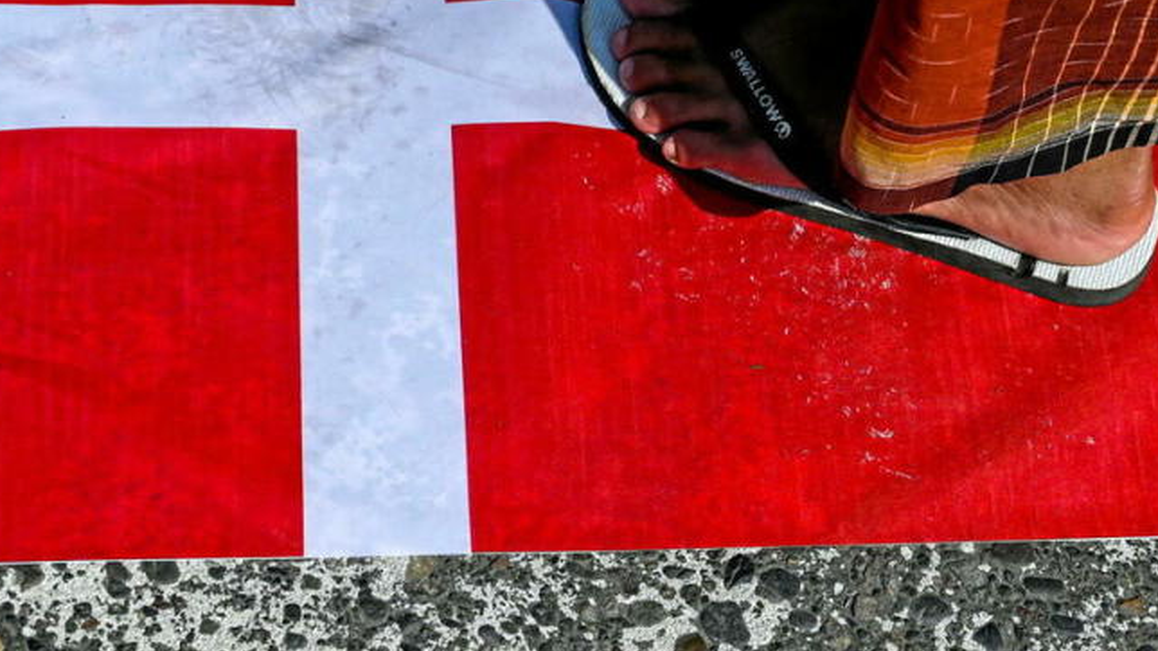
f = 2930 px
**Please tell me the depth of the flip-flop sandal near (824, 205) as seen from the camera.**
131.7 centimeters

